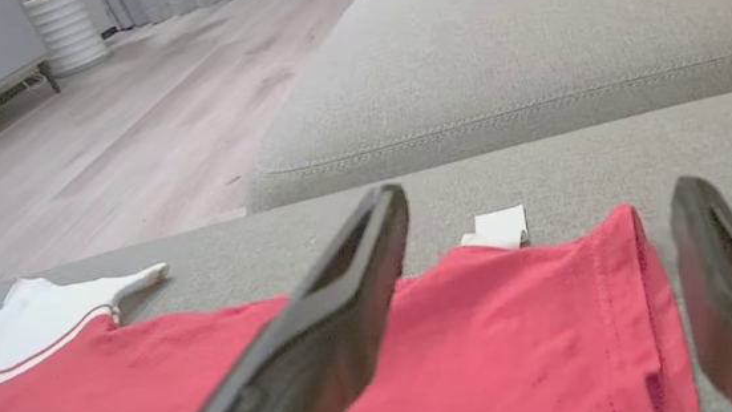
real distance the surface at (695, 245) to the hem @ (633, 330):
143 mm.
the hem @ (633, 330) observed depth:
216 mm.
the surface at (342, 39) depth estimate:
844 mm.
farther from lens, the surface at (695, 245) or the surface at (181, 305):
The surface at (181, 305).
distance the surface at (342, 39) to the surface at (191, 97):
1536 mm.
depth to the surface at (191, 97):
2284 mm.
measured distance the surface at (346, 161) to the surface at (126, 354):
292 mm.
